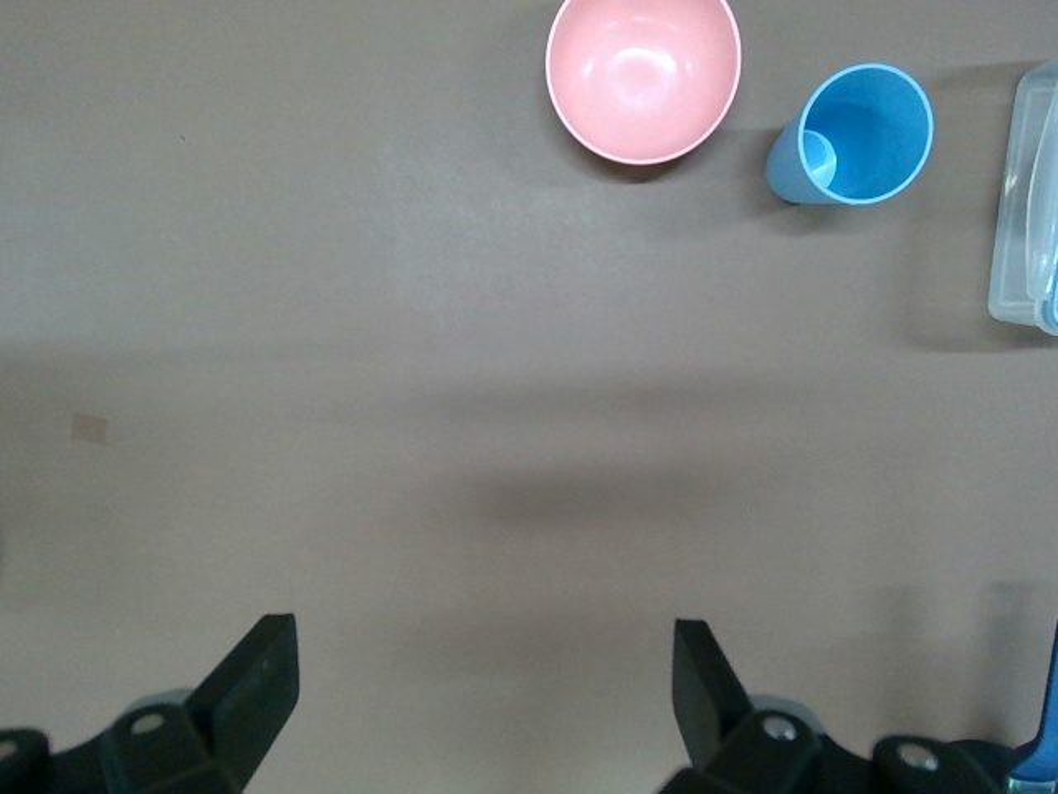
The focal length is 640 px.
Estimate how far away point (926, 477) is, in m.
0.540
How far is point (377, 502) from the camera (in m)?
0.558
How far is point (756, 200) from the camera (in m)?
0.505
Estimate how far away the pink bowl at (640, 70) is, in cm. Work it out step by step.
True span ~ 13.2 cm
Opposite edges: (548, 82), (736, 82)
Span in pixels = 736 - 548 = 188 px
Distance = focal length * true span / span in pixels = 640 * 13.2 / 188 = 44.9 cm
